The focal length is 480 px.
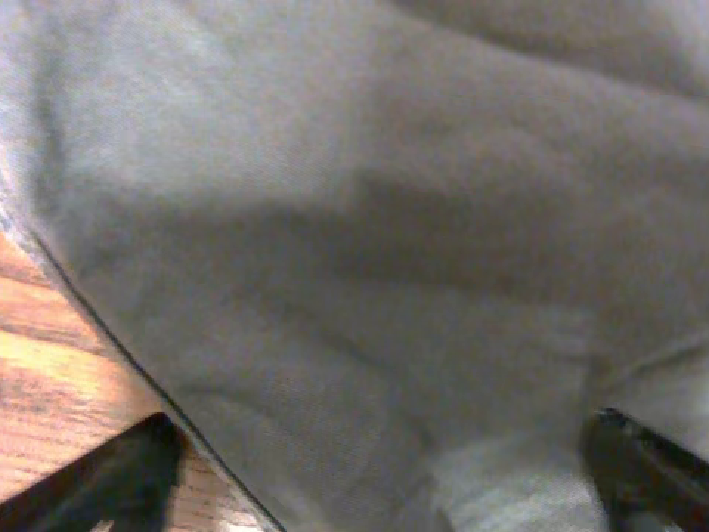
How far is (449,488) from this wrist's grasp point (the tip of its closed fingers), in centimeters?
2.1

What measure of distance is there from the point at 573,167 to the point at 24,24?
4.39 inches

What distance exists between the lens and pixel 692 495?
0.203 feet

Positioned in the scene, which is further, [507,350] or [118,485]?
[507,350]

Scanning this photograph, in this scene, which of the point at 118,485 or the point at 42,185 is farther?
the point at 42,185

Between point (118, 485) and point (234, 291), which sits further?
point (234, 291)

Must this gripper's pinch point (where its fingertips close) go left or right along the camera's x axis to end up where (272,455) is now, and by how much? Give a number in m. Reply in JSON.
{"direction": "left", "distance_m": 0.022}

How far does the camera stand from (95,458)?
2.93 inches

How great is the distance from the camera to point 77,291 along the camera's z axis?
0.10 metres

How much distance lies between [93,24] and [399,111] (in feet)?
0.20

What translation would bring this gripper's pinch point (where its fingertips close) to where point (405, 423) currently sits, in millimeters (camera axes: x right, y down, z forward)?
(6, -2, 3)

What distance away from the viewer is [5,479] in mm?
105

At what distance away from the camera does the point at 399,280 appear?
9.7 cm

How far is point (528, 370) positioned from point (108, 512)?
79 millimetres

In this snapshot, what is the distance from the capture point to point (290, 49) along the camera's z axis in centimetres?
9.5

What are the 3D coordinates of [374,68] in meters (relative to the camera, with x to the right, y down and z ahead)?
(0.004, -0.039, 0.094)

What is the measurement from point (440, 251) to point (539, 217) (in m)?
0.02

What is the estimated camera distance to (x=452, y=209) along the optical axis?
0.315 feet

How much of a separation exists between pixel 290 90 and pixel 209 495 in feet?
0.28

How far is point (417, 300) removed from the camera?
0.321 feet

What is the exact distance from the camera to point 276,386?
0.10 metres

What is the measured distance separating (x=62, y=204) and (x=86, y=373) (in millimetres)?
35

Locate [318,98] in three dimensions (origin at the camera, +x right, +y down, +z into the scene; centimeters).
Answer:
(-0.7, -3.3, 9.6)

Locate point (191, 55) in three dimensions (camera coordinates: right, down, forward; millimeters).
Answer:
(-32, -41, 96)
